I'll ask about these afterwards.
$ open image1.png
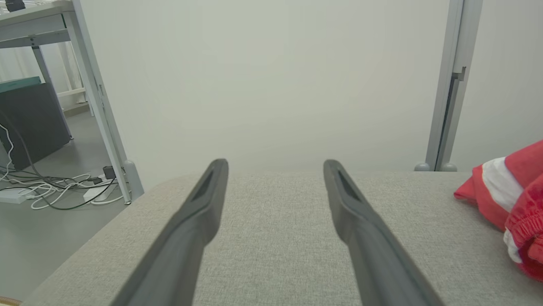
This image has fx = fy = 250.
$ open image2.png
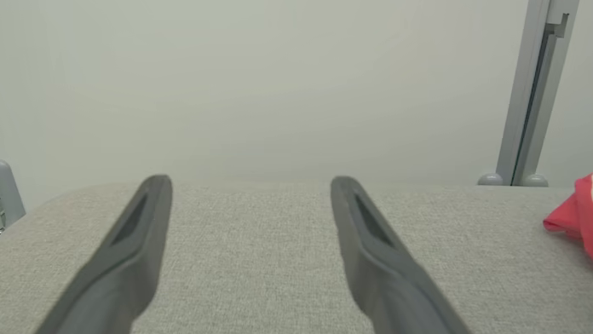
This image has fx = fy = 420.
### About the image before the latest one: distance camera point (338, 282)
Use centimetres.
About 23.5 cm.

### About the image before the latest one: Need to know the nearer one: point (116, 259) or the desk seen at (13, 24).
Point (116, 259).

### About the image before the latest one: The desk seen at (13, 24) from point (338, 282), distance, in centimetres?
About 138.9 cm.

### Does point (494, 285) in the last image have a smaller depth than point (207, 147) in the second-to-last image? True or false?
True.

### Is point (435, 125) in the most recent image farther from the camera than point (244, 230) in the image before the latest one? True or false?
True.

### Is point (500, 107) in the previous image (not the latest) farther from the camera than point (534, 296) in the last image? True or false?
True.

